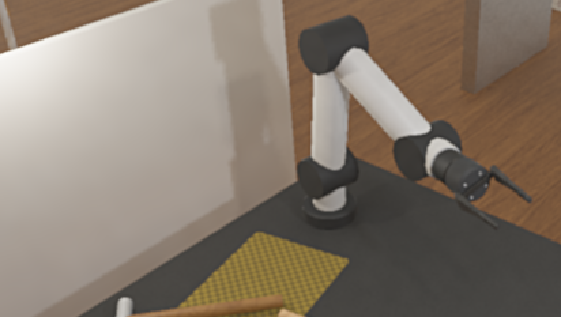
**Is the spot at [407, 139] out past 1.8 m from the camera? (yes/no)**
no

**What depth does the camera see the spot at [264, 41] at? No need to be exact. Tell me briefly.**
Measured from the camera, the spot at [264, 41] is 1.9 m away.

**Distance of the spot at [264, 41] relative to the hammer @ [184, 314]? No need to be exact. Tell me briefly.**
A straight line from the hammer @ [184, 314] to the spot at [264, 41] would be 0.7 m long.

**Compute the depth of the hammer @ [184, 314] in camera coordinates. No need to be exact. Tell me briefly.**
The camera is separated from the hammer @ [184, 314] by 1.4 m.

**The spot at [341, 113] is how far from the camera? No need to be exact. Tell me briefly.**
The estimated depth of the spot at [341, 113] from the camera is 1.5 m.

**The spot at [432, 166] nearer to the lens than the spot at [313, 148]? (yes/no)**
yes

